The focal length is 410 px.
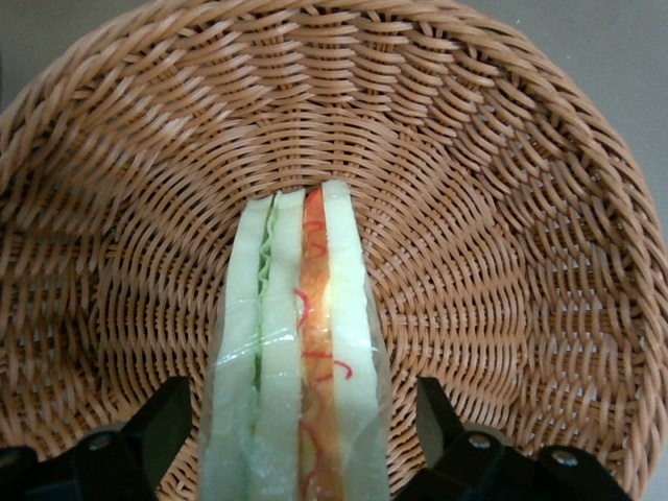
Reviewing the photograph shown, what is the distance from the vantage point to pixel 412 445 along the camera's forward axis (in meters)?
0.205

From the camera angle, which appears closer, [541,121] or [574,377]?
[541,121]

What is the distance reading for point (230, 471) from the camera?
11.1cm

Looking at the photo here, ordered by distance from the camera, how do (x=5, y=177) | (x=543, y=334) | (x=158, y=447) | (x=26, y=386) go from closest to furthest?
1. (x=158, y=447)
2. (x=5, y=177)
3. (x=26, y=386)
4. (x=543, y=334)

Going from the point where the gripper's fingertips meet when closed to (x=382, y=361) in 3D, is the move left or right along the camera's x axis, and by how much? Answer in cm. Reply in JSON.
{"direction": "right", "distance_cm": 2.8}

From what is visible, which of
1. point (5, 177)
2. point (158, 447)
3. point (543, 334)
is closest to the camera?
point (158, 447)

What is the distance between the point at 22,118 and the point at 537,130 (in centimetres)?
20.2

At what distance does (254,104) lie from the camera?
190 mm

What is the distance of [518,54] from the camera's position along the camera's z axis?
15.7cm

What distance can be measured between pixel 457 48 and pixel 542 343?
142 millimetres

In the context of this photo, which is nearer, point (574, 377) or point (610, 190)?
point (610, 190)

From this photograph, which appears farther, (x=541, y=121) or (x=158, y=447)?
(x=541, y=121)

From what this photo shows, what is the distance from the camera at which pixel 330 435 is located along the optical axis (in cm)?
11.3

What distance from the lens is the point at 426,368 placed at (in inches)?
7.99

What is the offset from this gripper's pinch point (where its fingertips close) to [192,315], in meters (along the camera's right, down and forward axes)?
(-0.058, -0.023, 0.034)

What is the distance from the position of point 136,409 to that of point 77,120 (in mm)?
134

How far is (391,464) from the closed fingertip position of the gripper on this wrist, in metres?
0.082

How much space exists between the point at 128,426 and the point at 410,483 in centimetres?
8.1

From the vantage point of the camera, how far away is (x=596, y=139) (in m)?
0.160

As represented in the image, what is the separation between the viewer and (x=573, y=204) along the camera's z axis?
0.570 feet

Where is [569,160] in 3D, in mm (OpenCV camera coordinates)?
(96, -40, 167)

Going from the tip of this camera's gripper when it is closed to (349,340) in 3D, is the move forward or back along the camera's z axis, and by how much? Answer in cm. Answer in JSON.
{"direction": "back", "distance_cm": 3.4}

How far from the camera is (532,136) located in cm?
17.1

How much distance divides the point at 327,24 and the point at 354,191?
72mm

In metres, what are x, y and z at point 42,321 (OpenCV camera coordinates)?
(-0.130, 0.029, 0.177)

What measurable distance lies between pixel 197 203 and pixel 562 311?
0.600ft

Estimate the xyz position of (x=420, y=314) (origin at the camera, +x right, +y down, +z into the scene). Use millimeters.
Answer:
(41, 29, 201)
